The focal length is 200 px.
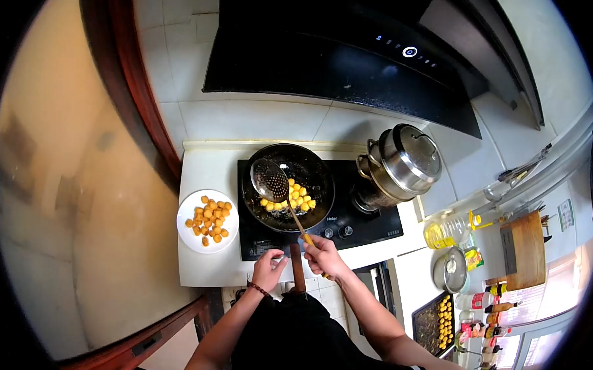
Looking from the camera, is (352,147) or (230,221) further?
(352,147)

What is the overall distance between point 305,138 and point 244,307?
0.734 m

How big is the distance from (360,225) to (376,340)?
58.9 cm

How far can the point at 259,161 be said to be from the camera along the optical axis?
642 millimetres

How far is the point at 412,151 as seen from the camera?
0.565m

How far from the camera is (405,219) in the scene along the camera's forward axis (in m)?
0.957

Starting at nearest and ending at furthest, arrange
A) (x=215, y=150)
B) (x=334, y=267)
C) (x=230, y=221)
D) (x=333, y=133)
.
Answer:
(x=334, y=267) → (x=230, y=221) → (x=215, y=150) → (x=333, y=133)

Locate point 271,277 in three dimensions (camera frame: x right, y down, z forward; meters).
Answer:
(-0.065, 0.239, 0.480)

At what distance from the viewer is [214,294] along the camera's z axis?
1.211 m

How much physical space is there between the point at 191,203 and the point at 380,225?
0.839 metres

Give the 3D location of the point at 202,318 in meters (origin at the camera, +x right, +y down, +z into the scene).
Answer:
(-0.688, 0.983, 1.116)

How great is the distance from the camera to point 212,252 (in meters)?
0.666

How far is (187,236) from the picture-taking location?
2.191ft

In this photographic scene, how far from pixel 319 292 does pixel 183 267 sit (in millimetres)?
1118

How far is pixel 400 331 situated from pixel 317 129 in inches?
31.88

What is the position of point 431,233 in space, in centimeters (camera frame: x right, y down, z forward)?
(72.4, 26.9, 88.1)

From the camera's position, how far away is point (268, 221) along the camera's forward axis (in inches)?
26.89

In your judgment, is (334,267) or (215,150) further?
(215,150)

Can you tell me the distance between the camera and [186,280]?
608mm

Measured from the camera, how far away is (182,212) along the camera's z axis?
2.314 ft

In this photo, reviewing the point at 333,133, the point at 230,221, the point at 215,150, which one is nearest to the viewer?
the point at 230,221

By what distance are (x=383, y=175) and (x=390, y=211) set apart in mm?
346
